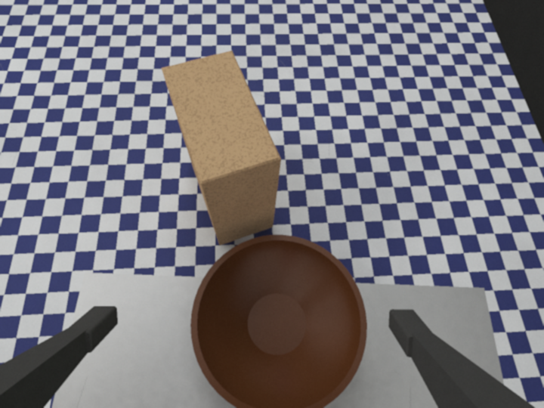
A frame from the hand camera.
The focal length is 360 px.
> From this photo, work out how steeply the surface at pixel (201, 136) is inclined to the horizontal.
0 deg.
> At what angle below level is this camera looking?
66 deg.
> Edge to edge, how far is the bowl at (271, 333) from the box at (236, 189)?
0.012 metres.
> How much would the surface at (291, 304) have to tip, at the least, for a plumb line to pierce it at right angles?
0 deg.
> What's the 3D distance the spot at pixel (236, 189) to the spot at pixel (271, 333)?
0.092 metres.
